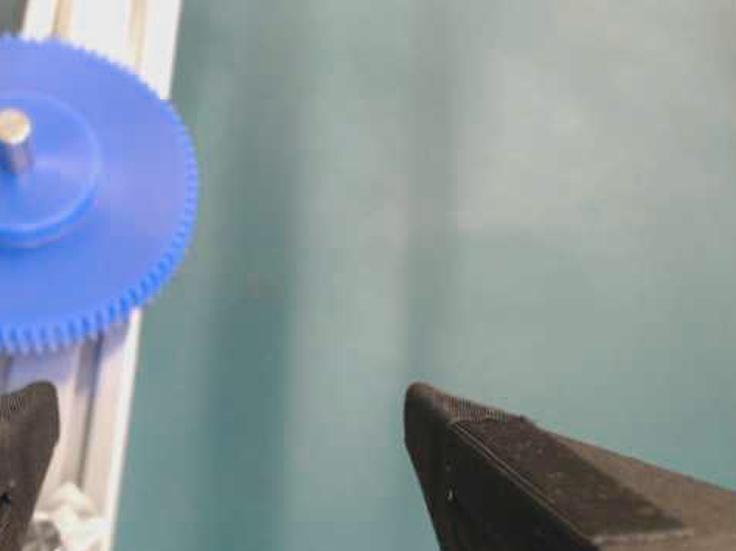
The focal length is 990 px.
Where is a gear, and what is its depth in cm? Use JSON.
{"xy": [24, 244], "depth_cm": 32.0}
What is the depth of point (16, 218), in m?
0.313
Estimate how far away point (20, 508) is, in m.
0.148
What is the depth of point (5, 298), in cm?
31.7
